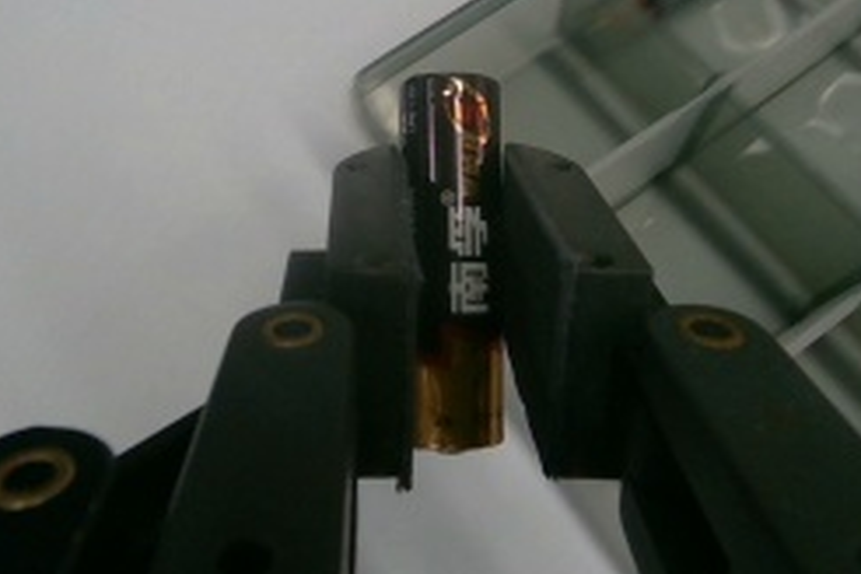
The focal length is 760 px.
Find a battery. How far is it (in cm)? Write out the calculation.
Pixel: (449, 99)
Edge pixels: (449, 74), (454, 449)
Size in pixels = sqrt((454 - 449)**2 + (449 - 74)**2) = 375 px
True size ~ 4.5 cm
Depth = focal length * true size / size in pixels = 760 * 4.5 / 375 = 9.1 cm
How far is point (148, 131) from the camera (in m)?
0.218
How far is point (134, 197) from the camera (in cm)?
21.0
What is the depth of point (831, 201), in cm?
18.9
